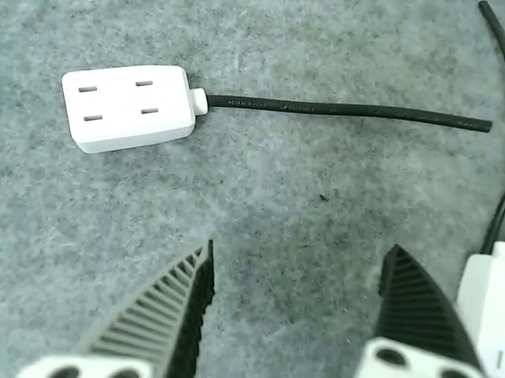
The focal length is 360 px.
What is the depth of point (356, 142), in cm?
17.1
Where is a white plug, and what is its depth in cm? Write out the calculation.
Position in the image: (121, 108)
Edge pixels: (68, 114), (205, 95)
Span in the image = √((205 - 68)² + (114 - 95)²) = 138 px
Physical span ≈ 5.6 cm
Distance from the camera = focal length · physical span / span in the image = 360 · 5.6 / 138 = 14.6 cm
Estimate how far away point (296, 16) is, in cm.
17.9
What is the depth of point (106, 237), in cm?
15.6
